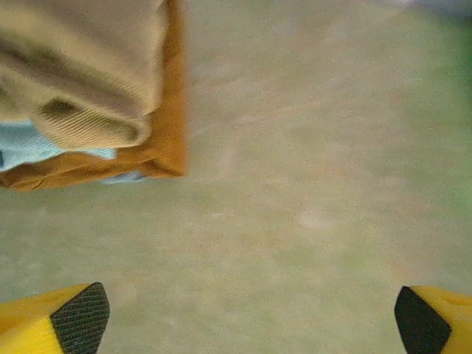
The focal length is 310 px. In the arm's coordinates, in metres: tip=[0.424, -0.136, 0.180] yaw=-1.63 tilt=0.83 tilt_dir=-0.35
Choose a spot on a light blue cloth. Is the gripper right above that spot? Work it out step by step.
Light blue cloth: at (31, 147)
Going straight down, the gripper lands at: (189, 274)
Offset right in the image: about -0.106 m
Offset up in the image: about 0.072 m
Image right, in the arm's axes = (cos(yaw), sin(yaw)) = (cos(-1.63), sin(-1.63)) = (-0.059, -0.998)
Image up, in the arm's axes = (-sin(yaw), cos(yaw)) = (0.998, -0.059)
Move = offset right * image right + offset up * image up = -0.106 * (-0.059, -0.998) + 0.072 * (0.998, -0.059) = (0.078, 0.102) m
Target = tip + move = (0.424, -0.136) + (0.078, 0.102) = (0.502, -0.034) m
Distance to move = sqrt(0.078^2 + 0.102^2) = 0.128 m
Lined up (within 0.02 m)? 0.128 >= 0.02, so no
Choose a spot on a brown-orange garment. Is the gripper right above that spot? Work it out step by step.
Brown-orange garment: at (175, 93)
Going straight down, the gripper lands at: (189, 274)
Offset right in the image: about -0.026 m
Offset up in the image: about 0.137 m
Image right, in the arm's axes = (cos(yaw), sin(yaw)) = (cos(-1.63), sin(-1.63)) = (-0.059, -0.998)
Image up, in the arm's axes = (-sin(yaw), cos(yaw)) = (0.998, -0.059)
Move = offset right * image right + offset up * image up = -0.026 * (-0.059, -0.998) + 0.137 * (0.998, -0.059) = (0.138, 0.018) m
Target = tip + move = (0.424, -0.136) + (0.138, 0.018) = (0.562, -0.118) m
Distance to move = sqrt(0.138^2 + 0.018^2) = 0.139 m
Lined up (within 0.02 m)? 0.139 >= 0.02, so no
